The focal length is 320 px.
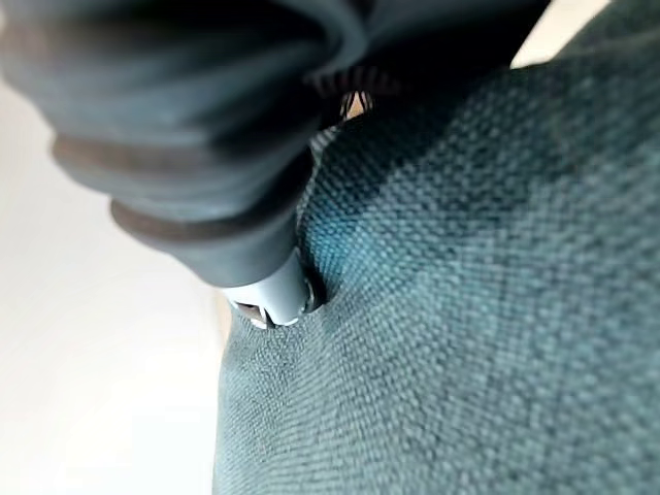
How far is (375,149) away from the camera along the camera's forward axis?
0.082m

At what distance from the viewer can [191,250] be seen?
0.219 ft

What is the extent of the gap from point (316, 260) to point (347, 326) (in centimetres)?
2.2

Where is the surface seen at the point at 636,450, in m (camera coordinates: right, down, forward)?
(0.050, 0.029, 0.050)

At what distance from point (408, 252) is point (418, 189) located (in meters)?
0.015

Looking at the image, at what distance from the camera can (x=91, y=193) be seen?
67.3cm

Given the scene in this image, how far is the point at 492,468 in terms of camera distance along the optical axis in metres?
0.064

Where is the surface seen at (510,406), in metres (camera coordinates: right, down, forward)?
(0.038, 0.028, 0.064)

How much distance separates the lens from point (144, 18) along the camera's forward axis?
0.043 meters

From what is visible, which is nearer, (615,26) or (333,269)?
(615,26)

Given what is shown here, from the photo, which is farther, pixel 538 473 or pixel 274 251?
pixel 274 251

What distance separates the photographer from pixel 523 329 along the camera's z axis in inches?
2.54

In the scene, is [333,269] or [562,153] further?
[333,269]

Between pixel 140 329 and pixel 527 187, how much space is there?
84.1cm

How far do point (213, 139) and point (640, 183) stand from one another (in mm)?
71

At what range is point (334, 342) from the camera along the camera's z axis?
0.103 metres

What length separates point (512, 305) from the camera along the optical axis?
2.61 inches

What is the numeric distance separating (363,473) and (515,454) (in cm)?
3.6

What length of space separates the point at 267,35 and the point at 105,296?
814mm

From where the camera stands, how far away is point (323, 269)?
0.102 metres

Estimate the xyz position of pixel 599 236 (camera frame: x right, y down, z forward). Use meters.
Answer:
(0.050, -0.005, 0.058)
